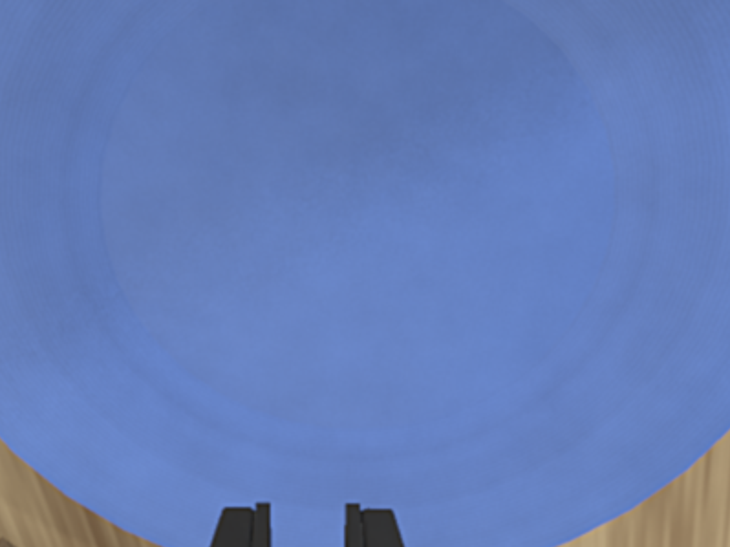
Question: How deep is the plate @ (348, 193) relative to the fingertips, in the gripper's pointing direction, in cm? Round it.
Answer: Roughly 10 centimetres ahead of the tips.

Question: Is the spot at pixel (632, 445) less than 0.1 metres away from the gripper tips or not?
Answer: Nope.

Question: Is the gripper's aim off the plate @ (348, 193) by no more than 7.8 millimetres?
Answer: Nope.

